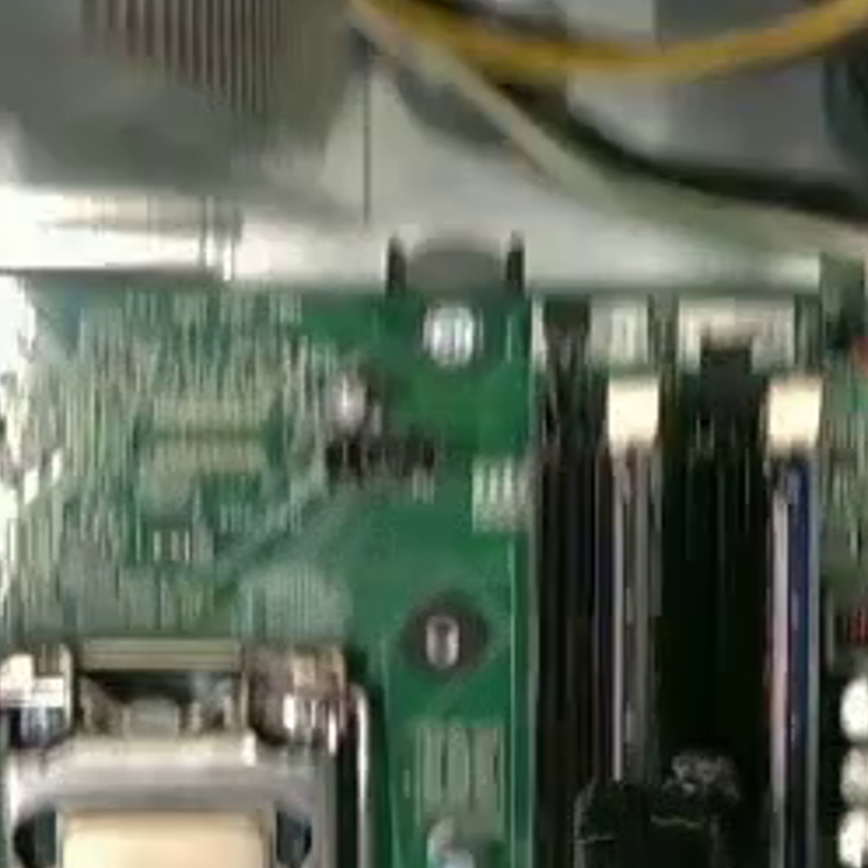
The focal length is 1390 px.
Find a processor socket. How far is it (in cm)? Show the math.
Location: (183, 778)
Edge pixels: (9, 856), (366, 844)
Size in pixels = sqrt((366 - 9)**2 + (856 - 844)**2) = 357 px
Actual size ~ 4.9 cm
Distance from the camera = focal length * actual size / size in pixels = 1390 * 4.9 / 357 = 19.1 cm
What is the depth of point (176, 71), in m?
0.092
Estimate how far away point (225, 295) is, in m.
0.196
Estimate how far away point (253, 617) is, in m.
0.196
